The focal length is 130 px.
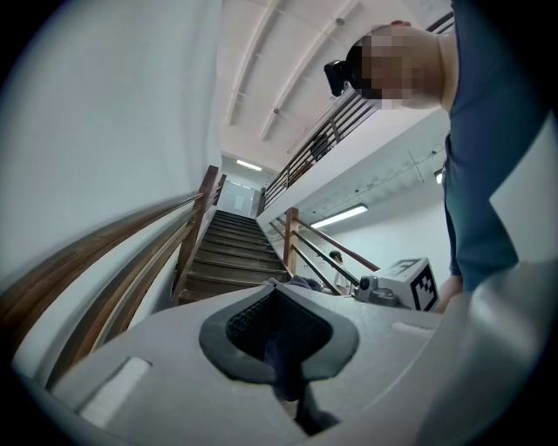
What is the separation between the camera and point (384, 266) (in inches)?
63.44

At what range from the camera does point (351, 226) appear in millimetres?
2344

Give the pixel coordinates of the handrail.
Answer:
(95, 247)

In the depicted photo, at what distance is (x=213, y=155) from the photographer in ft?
5.27

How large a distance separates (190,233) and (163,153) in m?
1.02

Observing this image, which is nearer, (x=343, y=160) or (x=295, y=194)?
(x=343, y=160)

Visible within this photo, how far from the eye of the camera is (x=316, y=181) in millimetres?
1582

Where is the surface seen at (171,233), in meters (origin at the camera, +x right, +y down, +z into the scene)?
(-0.688, 0.069, 0.708)

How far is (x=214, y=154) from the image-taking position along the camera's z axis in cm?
164.1

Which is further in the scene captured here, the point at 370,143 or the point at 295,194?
the point at 295,194

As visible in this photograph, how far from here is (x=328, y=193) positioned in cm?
160.8

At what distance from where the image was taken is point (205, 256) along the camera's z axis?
4.619 ft

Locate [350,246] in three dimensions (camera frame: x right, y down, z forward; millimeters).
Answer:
(1355, 429, 2256)

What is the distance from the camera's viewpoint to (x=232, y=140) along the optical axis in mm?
4144

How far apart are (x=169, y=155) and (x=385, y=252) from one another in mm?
2608

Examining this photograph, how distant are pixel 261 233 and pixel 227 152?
3.22 m

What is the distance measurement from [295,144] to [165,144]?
511.9 cm

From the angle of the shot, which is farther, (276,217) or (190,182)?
(276,217)
